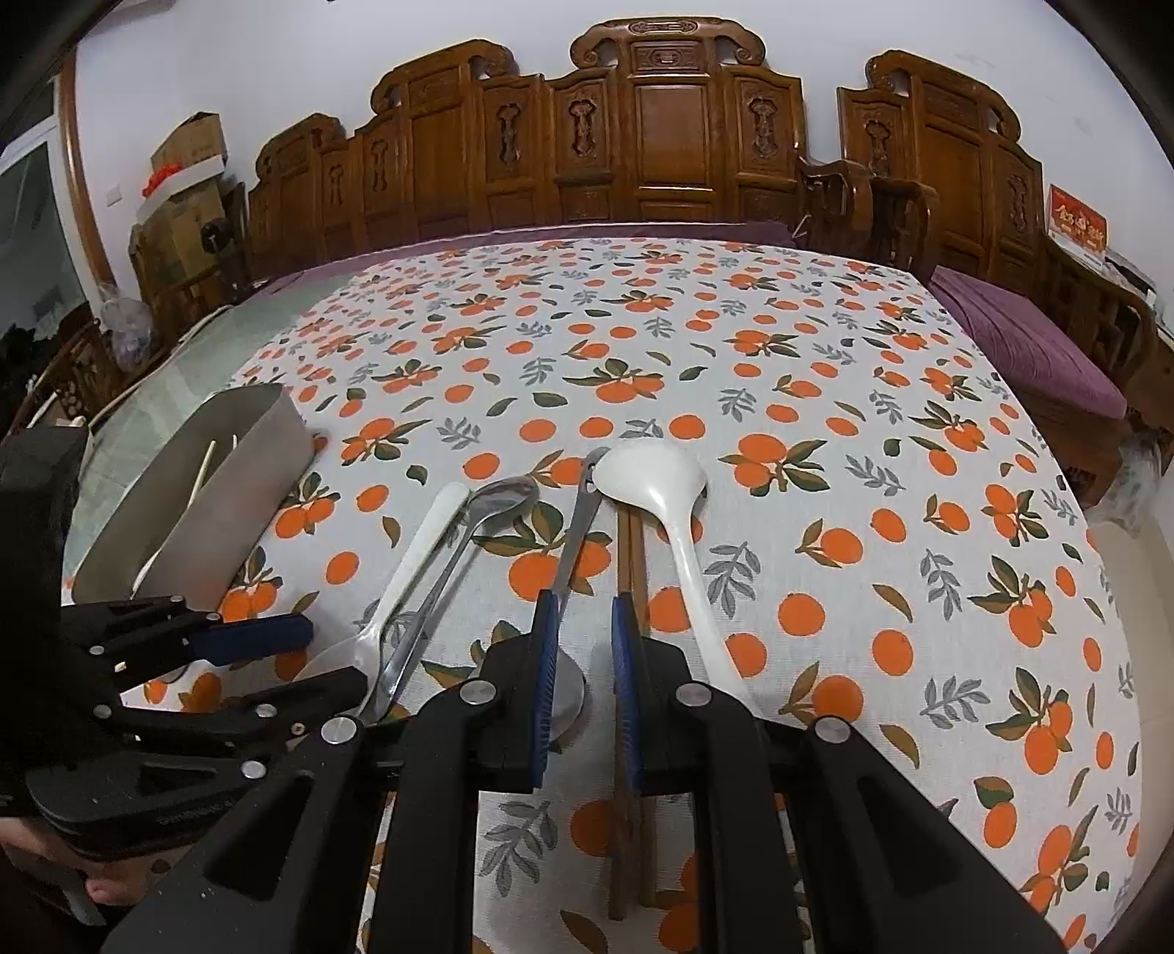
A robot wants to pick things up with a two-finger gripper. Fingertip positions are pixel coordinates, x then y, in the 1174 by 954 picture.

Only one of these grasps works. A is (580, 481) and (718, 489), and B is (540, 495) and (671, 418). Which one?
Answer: A

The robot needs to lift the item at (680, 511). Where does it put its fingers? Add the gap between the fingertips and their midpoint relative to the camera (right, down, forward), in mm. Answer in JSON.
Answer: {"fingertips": [[588, 544], [723, 452]], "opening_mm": 90, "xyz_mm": [38, -1, 215]}

